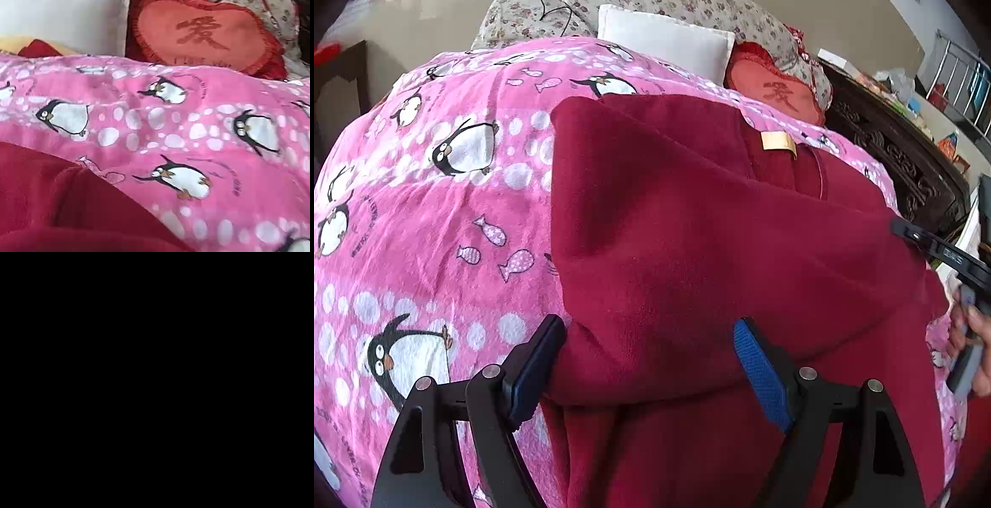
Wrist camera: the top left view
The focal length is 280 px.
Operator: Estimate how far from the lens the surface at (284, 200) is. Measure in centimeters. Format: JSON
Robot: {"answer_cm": 19.9}
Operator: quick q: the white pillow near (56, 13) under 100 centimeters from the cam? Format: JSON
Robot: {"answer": true}
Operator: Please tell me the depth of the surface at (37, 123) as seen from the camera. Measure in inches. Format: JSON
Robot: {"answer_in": 9.0}
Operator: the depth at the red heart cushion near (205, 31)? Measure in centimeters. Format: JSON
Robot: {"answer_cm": 67.5}
